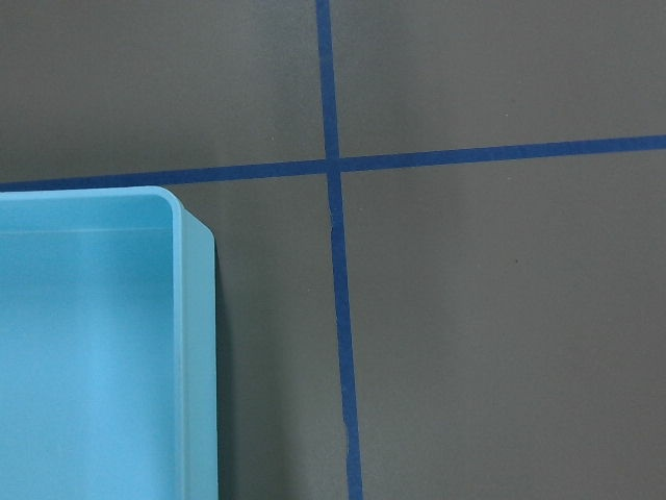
depth from camera for pixel (x=87, y=22)
Report lengths in centimetres.

36.3 centimeters

the camera and pixel (x=128, y=345) less than 60 centimeters apart? Write 1 for yes and 0 for no.

1

Work out how far pixel (x=419, y=146) is from the camera's viewpoint. Report lengths in centimetres.

35.6 centimeters

Depth estimate for pixel (x=245, y=96), please. Report lengths in centimetres.

35.9 centimeters

Pixel (x=472, y=440) is how far from pixel (x=245, y=96)? Report lengths in centimetres.

30.2 centimeters

What depth does the camera see pixel (x=634, y=242) at? Report lengths in centimetres.

35.1 centimeters

Tell me the distance from the viewpoint to pixel (x=472, y=440). Report lengths in centimetres.

34.5 centimeters

Along the viewing direction, how far away is pixel (x=204, y=161)? Report lengths in centimetres.

35.6 centimeters

